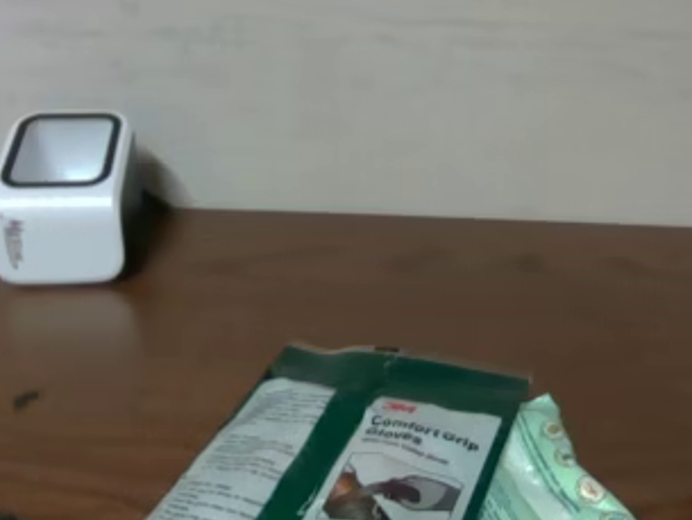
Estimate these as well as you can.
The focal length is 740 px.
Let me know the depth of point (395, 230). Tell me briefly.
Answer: Point (395, 230) lies at roughly 0.593 m from the camera.
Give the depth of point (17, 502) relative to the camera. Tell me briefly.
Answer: By my estimate, point (17, 502) is 0.334 m from the camera.
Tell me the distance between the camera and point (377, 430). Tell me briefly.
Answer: Point (377, 430) is at a depth of 0.326 m.
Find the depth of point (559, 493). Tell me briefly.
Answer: Point (559, 493) is at a depth of 0.298 m.
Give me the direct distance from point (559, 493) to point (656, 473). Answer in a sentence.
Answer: The actual distance between point (559, 493) and point (656, 473) is close to 0.076 m.
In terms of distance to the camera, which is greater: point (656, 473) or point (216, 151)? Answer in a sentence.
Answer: Between point (656, 473) and point (216, 151), the more distant from the lens is point (216, 151).
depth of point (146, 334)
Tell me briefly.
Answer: Along the camera's viewing axis, point (146, 334) is 0.459 m out.
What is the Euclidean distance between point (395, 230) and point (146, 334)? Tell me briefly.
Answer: From point (395, 230) to point (146, 334) it is 0.222 m.
